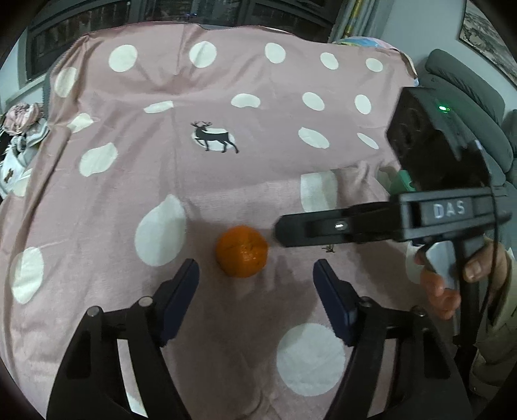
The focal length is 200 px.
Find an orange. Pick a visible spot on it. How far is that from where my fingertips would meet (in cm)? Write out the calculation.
Where the fingertips would meet: pixel (259, 263), depth: about 13.1 cm
Orange: pixel (241, 250), depth: about 14.7 cm
Ahead = object depth - fingertip depth = 14.7 - 13.1 = 1.6 cm
Right of the fingertips: about -1.3 cm
Down from the fingertips: about -0.6 cm
Straight-line distance = sqrt(ahead^2 + right^2 + down^2) = sqrt(1.6^2 + (-1.3)^2 + (-0.6)^2) = 2.1 cm
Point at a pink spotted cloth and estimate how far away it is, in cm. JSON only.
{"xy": [124, 194], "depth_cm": 18.6}
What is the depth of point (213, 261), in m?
0.15
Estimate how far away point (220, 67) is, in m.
0.37
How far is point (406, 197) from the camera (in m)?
0.06
